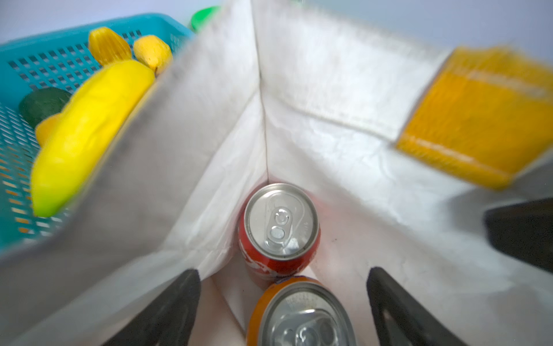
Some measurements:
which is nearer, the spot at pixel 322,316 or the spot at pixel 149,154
The spot at pixel 149,154
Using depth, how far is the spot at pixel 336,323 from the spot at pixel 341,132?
About 3.9 inches
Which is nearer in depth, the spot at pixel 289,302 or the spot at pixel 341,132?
The spot at pixel 341,132
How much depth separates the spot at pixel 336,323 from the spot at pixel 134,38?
About 8.2 inches
